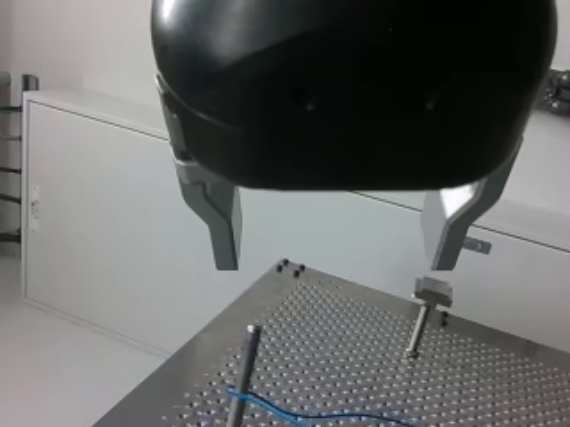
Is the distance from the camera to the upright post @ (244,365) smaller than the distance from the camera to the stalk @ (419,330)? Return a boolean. true
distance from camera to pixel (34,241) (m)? About 1.754 metres from the camera.
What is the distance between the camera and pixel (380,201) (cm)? Somewhere near 130.8 centimetres.
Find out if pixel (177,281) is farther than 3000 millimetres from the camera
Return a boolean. false
